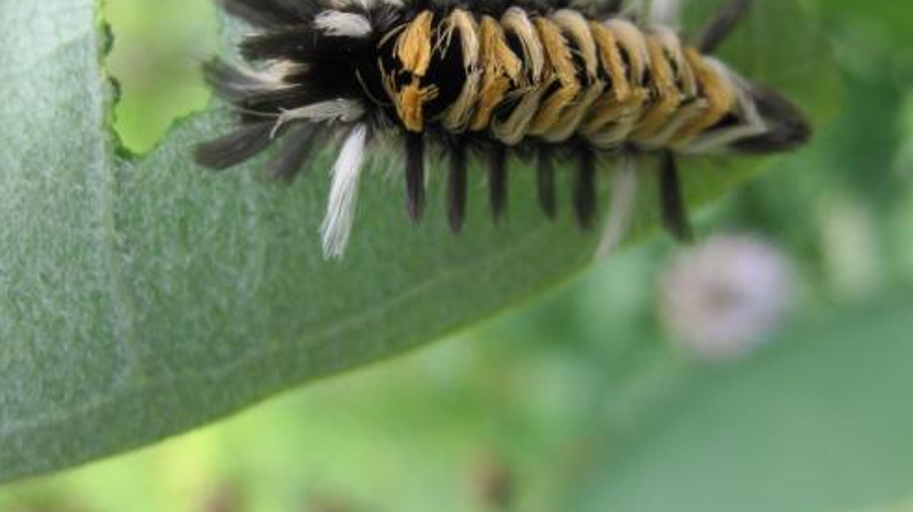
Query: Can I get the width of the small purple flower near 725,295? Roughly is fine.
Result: The small purple flower near 725,295 measures 0.02 m across.
